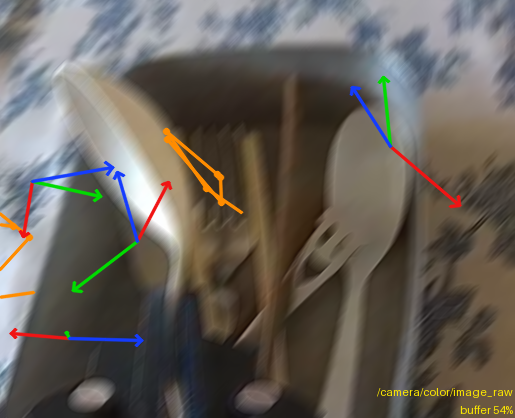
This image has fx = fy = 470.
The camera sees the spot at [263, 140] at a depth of 0.199 m.
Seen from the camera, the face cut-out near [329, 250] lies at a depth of 0.171 m.
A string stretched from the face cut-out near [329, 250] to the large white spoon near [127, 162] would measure 0.079 m.
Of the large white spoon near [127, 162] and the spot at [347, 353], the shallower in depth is the large white spoon near [127, 162].
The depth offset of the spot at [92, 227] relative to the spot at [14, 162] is -0.076 m.
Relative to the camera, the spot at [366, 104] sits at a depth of 0.179 m.
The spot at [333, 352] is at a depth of 0.163 m.
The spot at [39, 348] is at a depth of 0.145 m.
